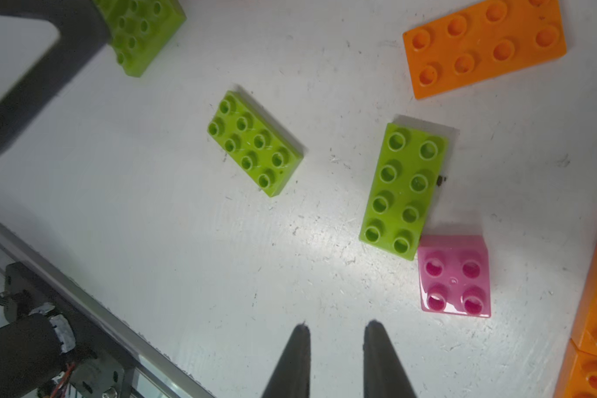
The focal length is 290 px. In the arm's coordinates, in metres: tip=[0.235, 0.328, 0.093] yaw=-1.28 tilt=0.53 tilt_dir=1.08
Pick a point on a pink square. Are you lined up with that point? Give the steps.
Pink square: pixel (454, 276)
Going straight down, the gripper lands at: (367, 247)
Gap right in the image ≈ 0.043 m
Gap up in the image ≈ -0.003 m
Image right, in the arm's axes = (cos(yaw), sin(yaw)) = (cos(-1.28), sin(-1.28)) = (0.287, -0.958)
Image up, in the arm's axes = (-sin(yaw), cos(yaw)) = (0.958, 0.287)
Move = gap right × image right + gap up × image up = 0.043 × (0.287, -0.958) + (-0.003) × (0.958, 0.287) = (0.009, -0.042) m
Goal = tip + move = (0.235, 0.328) + (0.009, -0.042) = (0.244, 0.286) m
Distance to move = √(0.009² + (-0.042)²) = 0.043 m
Lined up (within 0.02 m)? 0.043 ≥ 0.02, so no
